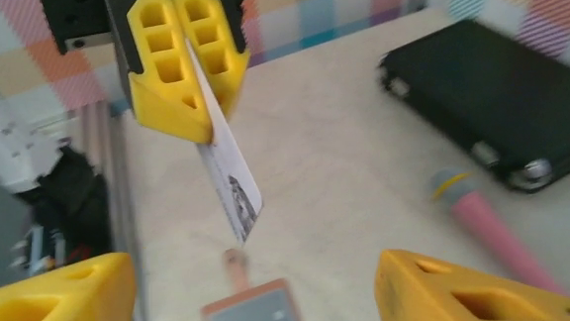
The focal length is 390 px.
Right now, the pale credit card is 2 inches from the gripper tips.
